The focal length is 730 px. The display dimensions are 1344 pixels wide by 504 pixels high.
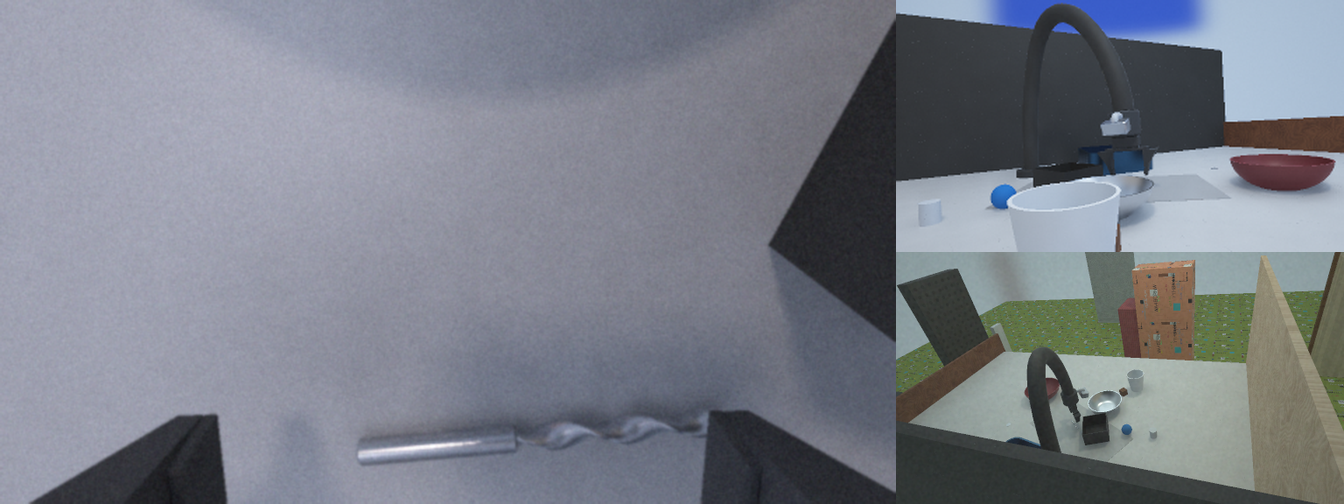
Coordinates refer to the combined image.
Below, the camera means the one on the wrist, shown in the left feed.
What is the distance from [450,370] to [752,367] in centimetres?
5.4

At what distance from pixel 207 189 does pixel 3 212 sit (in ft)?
0.123

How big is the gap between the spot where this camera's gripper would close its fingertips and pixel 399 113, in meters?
0.056

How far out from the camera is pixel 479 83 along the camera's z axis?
0.119 metres

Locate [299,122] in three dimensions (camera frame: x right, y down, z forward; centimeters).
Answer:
(-2.5, -2.2, 12.2)

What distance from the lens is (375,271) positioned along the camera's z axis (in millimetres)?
129

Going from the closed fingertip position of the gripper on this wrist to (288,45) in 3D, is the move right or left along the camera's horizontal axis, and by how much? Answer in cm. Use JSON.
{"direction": "left", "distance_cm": 2.8}

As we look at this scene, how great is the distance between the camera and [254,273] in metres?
0.131

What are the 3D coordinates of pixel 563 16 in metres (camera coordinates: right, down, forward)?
(0.018, -0.037, 0.116)

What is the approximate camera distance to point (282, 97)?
12.1cm

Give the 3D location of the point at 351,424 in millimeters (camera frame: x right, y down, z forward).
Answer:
(-18, 33, 139)

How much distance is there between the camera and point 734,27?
0.115 meters

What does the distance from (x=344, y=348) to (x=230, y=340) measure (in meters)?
0.021

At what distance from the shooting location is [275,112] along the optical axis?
0.401 feet

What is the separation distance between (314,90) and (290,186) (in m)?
0.017

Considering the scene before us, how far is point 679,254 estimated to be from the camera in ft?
0.413

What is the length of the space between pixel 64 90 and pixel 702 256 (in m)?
0.111

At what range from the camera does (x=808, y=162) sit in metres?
0.120

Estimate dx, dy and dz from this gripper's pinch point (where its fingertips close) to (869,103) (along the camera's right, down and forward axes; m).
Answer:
(0.062, -0.052, 0.007)

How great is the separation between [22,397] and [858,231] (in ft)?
0.480

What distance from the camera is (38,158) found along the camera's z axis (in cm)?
12.6
